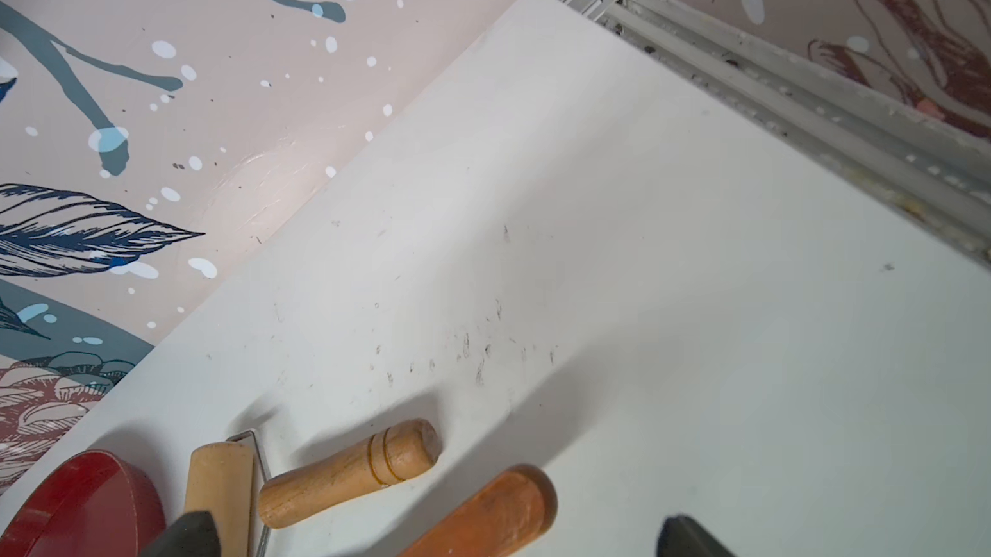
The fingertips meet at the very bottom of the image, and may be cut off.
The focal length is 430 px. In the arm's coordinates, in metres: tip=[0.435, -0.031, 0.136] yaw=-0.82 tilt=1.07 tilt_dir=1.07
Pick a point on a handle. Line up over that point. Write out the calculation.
Handle: at (507, 514)
Spot straight below the gripper: (598, 549)
Gap right in the picture ≈ -0.023 m
Gap up in the picture ≈ 0.011 m
Picture right, in the arm's axes = (cos(yaw), sin(yaw)) = (cos(-0.82), sin(-0.82)) = (0.682, -0.731)
Picture up, in the arm's axes = (-sin(yaw), cos(yaw)) = (0.731, 0.682)
Move = gap right * picture right + gap up * picture up = -0.023 * (0.682, -0.731) + 0.011 * (0.731, 0.682) = (-0.008, 0.024) m
New position = tip + move = (0.435, -0.031) + (-0.008, 0.024) = (0.427, -0.007) m
Distance to move = sqrt((-0.008)^2 + 0.024^2) = 0.025 m
Lined up before the move (within 0.02 m)? 0.025 >= 0.02, so no
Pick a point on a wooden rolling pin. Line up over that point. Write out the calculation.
Wooden rolling pin: at (391, 455)
Spot straight below the gripper: (598, 549)
Gap right in the picture ≈ -0.096 m
Gap up in the picture ≈ 0.041 m
Picture right, in the arm's axes = (cos(yaw), sin(yaw)) = (cos(-0.82), sin(-0.82)) = (0.682, -0.731)
Picture up, in the arm's axes = (-sin(yaw), cos(yaw)) = (0.731, 0.682)
Move = gap right * picture right + gap up * picture up = -0.096 * (0.682, -0.731) + 0.041 * (0.731, 0.682) = (-0.036, 0.098) m
New position = tip + move = (0.435, -0.031) + (-0.036, 0.098) = (0.399, 0.067) m
Distance to move = sqrt((-0.036)^2 + 0.098^2) = 0.104 m
Lined up before the move (within 0.02 m)? 0.104 >= 0.02, so no
